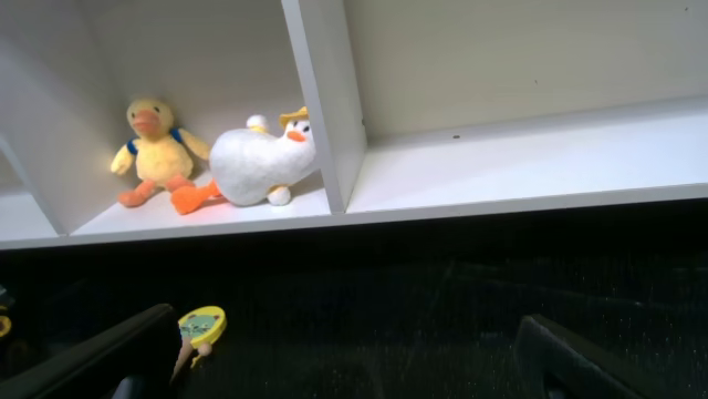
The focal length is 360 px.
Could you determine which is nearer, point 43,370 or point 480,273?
point 43,370

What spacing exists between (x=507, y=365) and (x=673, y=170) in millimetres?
209

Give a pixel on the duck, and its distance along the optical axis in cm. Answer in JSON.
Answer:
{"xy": [157, 153], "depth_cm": 43.8}

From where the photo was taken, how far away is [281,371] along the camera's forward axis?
0.963 ft

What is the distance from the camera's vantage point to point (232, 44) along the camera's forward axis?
1.421ft

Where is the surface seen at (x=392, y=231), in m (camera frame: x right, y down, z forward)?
(0.048, 0.034, 0.439)

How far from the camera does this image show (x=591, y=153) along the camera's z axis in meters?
0.343

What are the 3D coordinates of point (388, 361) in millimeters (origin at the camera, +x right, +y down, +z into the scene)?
(29, 125, 284)

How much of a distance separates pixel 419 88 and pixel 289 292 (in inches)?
11.57

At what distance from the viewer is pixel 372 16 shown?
0.426 meters

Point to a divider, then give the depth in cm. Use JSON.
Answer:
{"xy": [326, 99], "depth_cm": 31.3}

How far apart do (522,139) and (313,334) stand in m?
0.304

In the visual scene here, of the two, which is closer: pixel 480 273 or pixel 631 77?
pixel 480 273

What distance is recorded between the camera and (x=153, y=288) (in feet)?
1.408

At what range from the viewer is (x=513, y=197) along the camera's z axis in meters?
0.299

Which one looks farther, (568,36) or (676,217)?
(568,36)

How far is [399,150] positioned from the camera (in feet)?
1.437

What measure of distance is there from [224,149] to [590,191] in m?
0.321

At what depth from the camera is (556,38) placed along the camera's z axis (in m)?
0.415
